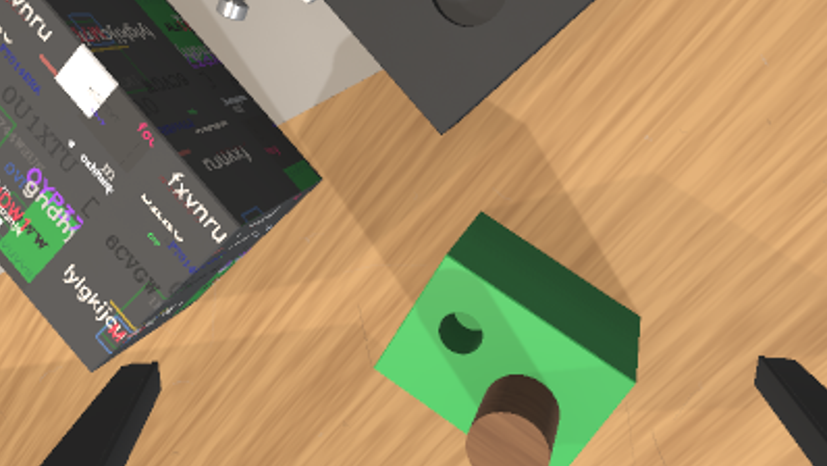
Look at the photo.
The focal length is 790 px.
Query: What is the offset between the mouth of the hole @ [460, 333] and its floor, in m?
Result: 0.021 m
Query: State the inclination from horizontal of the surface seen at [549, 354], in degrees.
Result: 0°
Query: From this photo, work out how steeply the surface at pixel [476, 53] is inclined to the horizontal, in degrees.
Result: 0°
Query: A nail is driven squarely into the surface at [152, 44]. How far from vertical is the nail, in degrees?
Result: 90°
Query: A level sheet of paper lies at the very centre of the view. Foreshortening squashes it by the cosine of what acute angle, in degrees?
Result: 25°
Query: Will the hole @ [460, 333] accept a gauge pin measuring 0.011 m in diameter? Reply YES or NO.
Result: YES
